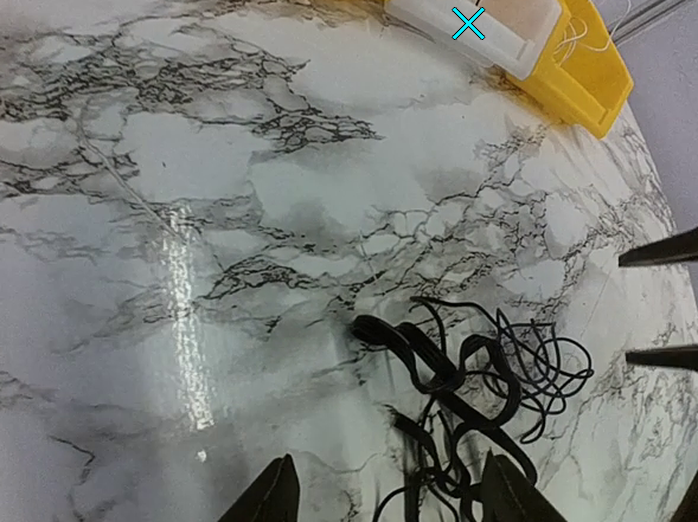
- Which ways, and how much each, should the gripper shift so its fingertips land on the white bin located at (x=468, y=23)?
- 5.3 cm to the right; 14.1 cm up; 21.3 cm forward
